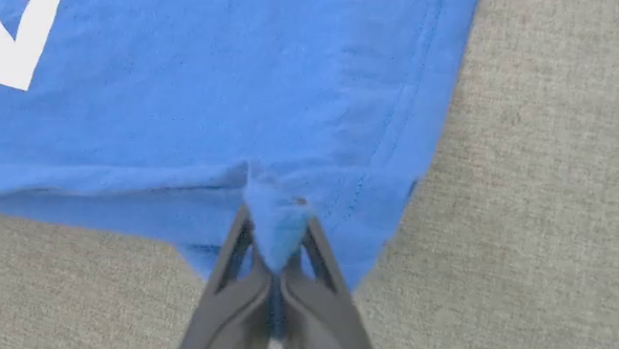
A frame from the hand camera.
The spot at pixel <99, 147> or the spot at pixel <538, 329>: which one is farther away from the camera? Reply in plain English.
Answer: The spot at pixel <99, 147> is further away.
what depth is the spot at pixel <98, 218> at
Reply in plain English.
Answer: About 20.4cm.
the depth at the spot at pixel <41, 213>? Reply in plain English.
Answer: Somewhere near 21.0cm.
